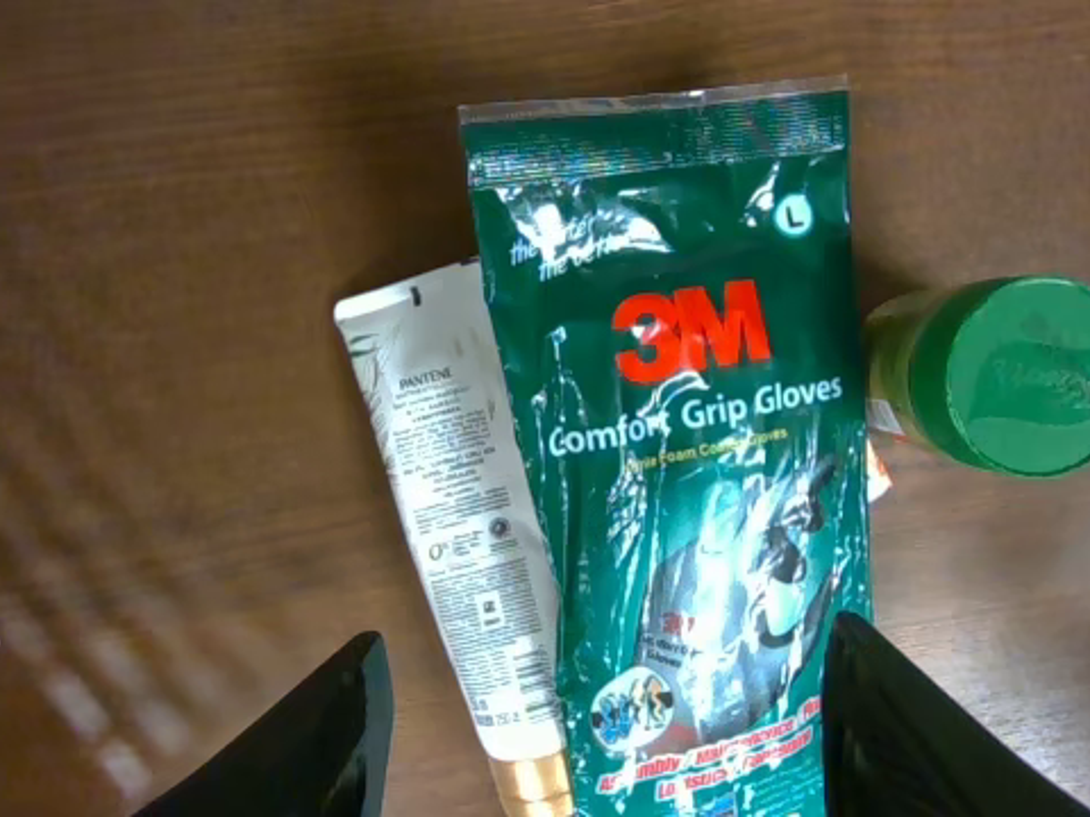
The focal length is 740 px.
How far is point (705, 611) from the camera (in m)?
0.269
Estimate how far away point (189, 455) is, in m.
0.306
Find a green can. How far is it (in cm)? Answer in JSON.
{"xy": [1004, 355], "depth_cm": 23.5}
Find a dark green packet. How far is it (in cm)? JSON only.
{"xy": [661, 207], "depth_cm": 24.7}
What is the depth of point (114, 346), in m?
0.301
